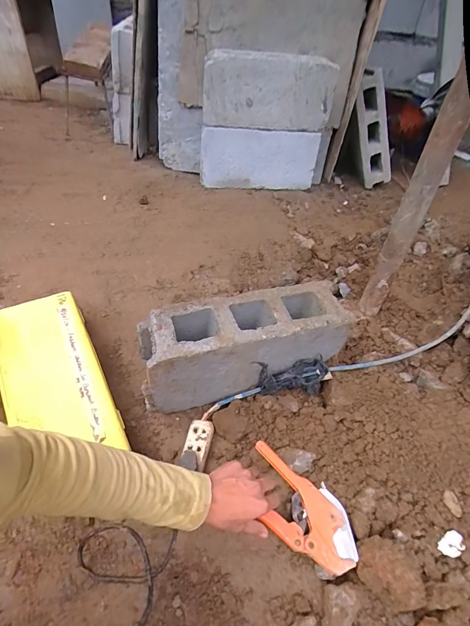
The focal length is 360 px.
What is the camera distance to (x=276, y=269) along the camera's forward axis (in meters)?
1.019

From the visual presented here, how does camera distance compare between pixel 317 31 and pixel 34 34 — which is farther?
pixel 34 34

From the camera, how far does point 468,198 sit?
1307mm

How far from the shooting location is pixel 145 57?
3.943ft

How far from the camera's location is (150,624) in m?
0.503

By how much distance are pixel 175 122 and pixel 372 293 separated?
36.92 inches

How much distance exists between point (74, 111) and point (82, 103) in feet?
0.195

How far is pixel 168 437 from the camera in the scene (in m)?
0.687

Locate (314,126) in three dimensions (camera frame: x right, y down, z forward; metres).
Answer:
(0.259, -0.612, 1.178)

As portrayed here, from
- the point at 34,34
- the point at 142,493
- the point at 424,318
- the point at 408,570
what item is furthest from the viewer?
the point at 34,34

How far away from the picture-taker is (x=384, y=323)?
81.7 cm

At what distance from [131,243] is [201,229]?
212mm

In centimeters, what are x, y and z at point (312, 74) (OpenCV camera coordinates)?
(22.9, -70.8, 106.6)

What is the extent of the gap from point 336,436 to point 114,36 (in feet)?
4.705

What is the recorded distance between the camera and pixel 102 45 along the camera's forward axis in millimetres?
1408

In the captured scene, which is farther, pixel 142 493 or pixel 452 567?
pixel 452 567

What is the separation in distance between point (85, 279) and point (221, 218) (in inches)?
18.43

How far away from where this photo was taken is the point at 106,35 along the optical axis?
137.2 cm

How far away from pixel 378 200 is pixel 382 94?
0.356 m

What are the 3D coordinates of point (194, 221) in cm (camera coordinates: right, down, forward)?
(-12.8, -28.6, 112.2)

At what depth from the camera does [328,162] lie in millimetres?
1348

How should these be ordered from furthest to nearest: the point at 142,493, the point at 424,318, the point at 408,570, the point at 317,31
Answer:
the point at 317,31
the point at 424,318
the point at 408,570
the point at 142,493

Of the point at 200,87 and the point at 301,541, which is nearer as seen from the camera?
the point at 301,541
